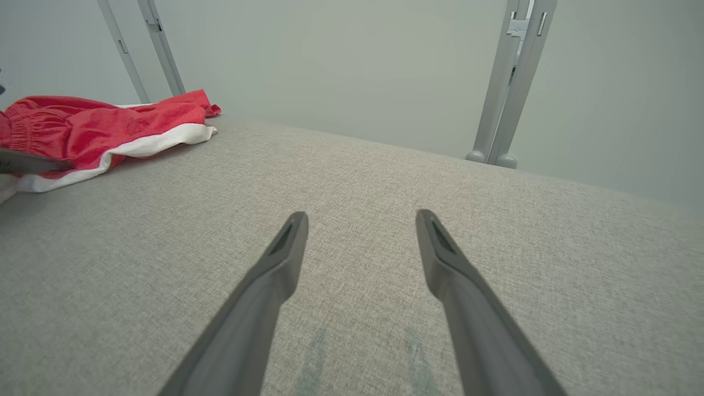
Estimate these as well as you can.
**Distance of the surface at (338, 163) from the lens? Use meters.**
0.301 meters.

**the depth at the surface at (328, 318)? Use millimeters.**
152 millimeters.

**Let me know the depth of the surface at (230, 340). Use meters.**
0.058 meters.

